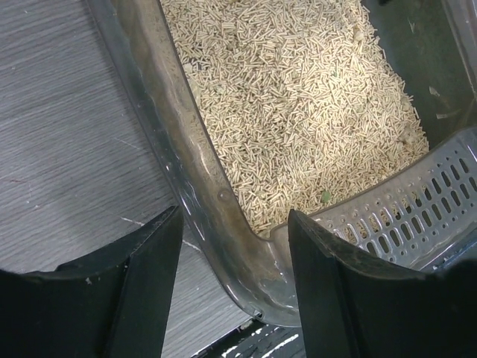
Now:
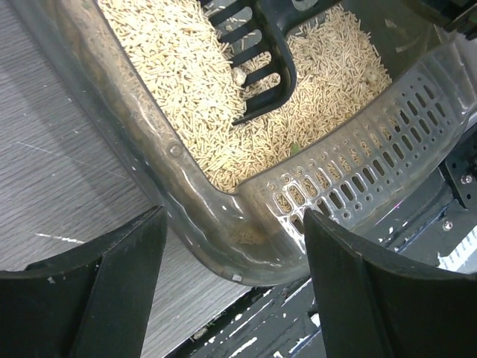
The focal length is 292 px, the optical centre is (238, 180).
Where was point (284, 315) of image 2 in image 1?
hidden
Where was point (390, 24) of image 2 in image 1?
[434, 92]
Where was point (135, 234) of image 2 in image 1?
on the gripper
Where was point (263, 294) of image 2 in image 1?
hidden
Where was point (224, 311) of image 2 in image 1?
hidden
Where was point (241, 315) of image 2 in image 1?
hidden
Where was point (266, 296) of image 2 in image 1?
hidden
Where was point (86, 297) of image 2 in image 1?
on the gripper
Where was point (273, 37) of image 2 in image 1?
moved
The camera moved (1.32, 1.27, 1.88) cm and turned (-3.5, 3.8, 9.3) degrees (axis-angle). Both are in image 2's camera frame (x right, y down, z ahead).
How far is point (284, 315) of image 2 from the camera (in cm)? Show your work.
Match in image 1: hidden, so can't triangulate
Depth ≈ 24.9 cm
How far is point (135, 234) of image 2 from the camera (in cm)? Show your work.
Match in image 1: it moves with the camera, so can't triangulate
Depth ≈ 10.4 cm
